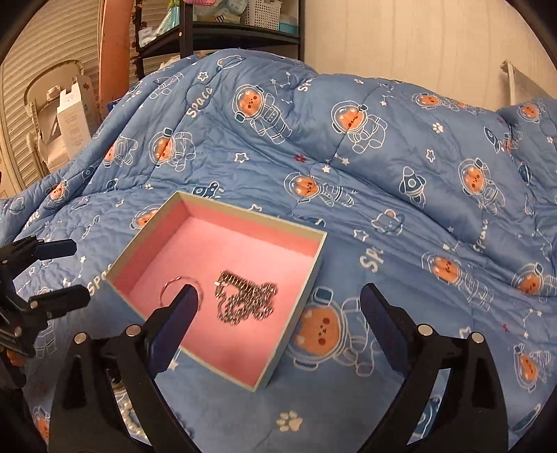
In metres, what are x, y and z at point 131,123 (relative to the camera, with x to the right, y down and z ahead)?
(-0.310, -0.214, 0.336)

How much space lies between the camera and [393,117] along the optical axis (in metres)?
0.303

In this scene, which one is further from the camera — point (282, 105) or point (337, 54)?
point (337, 54)

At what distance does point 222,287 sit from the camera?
0.719ft

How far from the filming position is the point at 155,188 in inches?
14.56

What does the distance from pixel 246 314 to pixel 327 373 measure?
0.097 meters

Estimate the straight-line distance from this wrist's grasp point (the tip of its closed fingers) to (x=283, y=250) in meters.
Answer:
0.115

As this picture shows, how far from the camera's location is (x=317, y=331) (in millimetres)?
185

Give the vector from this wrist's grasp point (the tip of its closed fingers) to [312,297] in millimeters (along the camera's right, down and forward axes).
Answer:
(35, 38, 81)

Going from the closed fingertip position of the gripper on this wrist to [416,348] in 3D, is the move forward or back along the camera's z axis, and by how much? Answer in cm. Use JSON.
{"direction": "back", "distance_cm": 7.2}

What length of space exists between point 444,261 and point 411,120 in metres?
0.249

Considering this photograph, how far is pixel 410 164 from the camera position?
0.293 metres

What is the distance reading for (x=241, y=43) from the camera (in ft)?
2.990

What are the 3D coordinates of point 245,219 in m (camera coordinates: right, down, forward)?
(-0.036, -0.006, 0.237)

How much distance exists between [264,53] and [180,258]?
0.537 m

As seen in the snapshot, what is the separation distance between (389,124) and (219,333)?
389 mm

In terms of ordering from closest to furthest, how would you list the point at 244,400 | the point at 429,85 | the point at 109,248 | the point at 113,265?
the point at 244,400 → the point at 113,265 → the point at 109,248 → the point at 429,85

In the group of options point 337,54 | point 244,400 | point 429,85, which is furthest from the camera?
point 337,54

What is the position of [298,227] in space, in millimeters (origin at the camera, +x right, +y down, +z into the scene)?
(20, 2, 206)

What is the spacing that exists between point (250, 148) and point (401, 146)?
27.8 cm

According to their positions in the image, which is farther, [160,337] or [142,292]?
[142,292]

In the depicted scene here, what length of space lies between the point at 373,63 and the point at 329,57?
0.256m

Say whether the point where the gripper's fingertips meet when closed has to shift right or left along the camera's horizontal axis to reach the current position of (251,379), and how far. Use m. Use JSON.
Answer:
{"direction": "left", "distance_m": 0.024}

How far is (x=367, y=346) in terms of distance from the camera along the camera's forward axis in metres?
0.165

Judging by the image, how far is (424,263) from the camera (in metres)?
0.240

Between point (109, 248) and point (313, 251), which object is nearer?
point (313, 251)

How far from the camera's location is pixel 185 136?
369 millimetres
